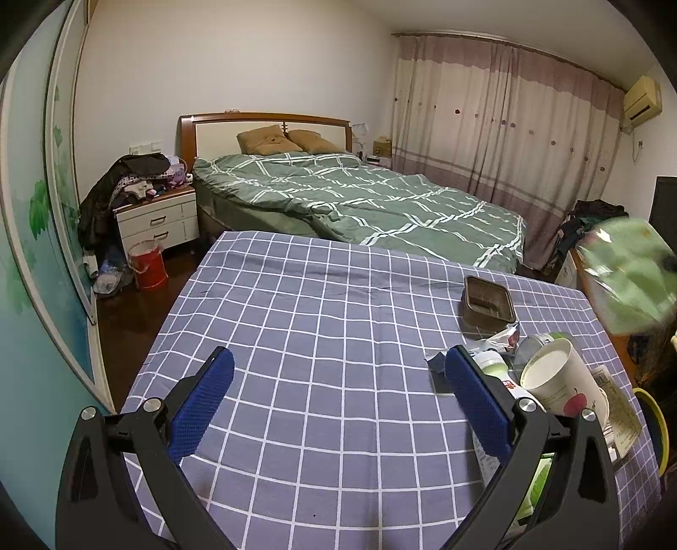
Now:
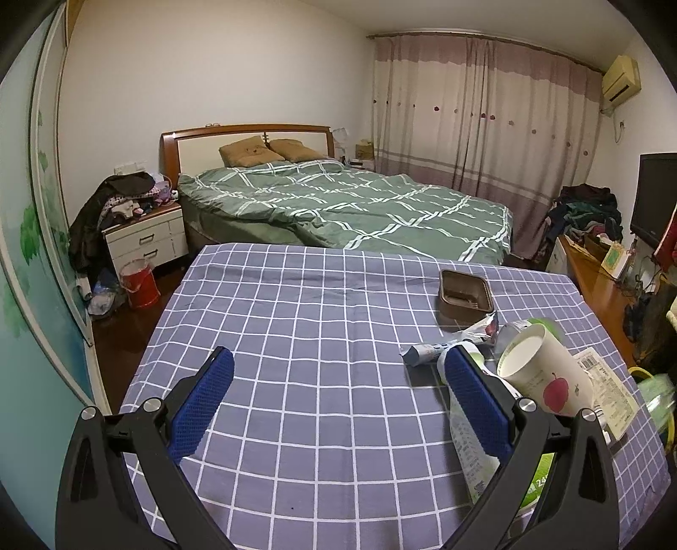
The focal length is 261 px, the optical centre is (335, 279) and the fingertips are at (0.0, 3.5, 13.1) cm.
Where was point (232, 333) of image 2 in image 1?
[252, 326]
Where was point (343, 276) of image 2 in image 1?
[369, 275]
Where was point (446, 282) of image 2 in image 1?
[470, 289]
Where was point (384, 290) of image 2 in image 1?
[409, 292]
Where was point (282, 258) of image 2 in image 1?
[305, 251]
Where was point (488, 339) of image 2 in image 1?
[510, 350]
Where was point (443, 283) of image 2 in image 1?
[468, 290]
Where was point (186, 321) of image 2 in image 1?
[202, 309]
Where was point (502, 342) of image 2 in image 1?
[522, 353]
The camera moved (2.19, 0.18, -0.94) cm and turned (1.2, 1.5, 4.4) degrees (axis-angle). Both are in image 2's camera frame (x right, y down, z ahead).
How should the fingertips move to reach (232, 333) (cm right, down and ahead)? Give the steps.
Match in image 1: (252, 326)
Lens distortion: too large to triangulate
Depth ≈ 24.1 cm
Right of the camera ≈ -10.3 cm
Down from the camera ≈ 5.4 cm
From the fingertips = (right, down, depth) − fingertips = (-10.3, 5.4, 24.1) − (0.0, 3.5, 13.1) = (-10.3, 1.9, 11.0) cm
Between the fingers? no
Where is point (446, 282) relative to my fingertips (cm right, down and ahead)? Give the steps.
Match in image 1: (470, 289)
Lens distortion: too large to triangulate
Depth ≈ 31.0 cm
Right of the camera ≈ 14.1 cm
Down from the camera ≈ 0.5 cm
From the fingertips = (right, down, depth) − fingertips = (14.1, 0.5, 31.0) − (0.0, 3.5, 13.1) = (14.1, -3.0, 17.9) cm
Between the fingers? no
